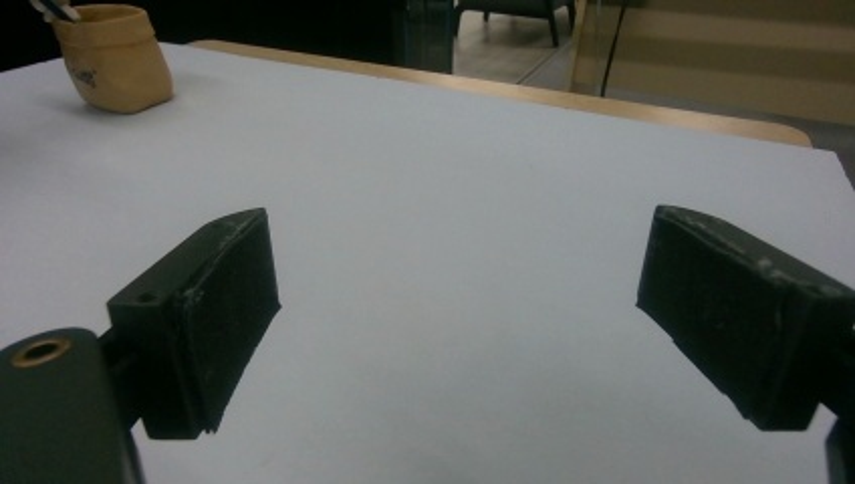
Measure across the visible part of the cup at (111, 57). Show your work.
Real size: about 7.9 cm
Opposite edges: (68, 74), (155, 41)
Size in pixels = sqrt((155 - 68)^2 + (74 - 41)^2) = 93 px
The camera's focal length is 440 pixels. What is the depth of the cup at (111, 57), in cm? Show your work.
Distance from the camera = focal length * real size / size in pixels = 440 * 7.9 / 93 = 37.4 cm
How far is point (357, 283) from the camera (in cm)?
22.0
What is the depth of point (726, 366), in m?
0.07
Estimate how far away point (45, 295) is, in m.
0.21
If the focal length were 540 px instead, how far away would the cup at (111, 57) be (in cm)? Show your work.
Distance from the camera = focal length * real size / size in pixels = 540 * 7.9 / 93 = 45.9 cm
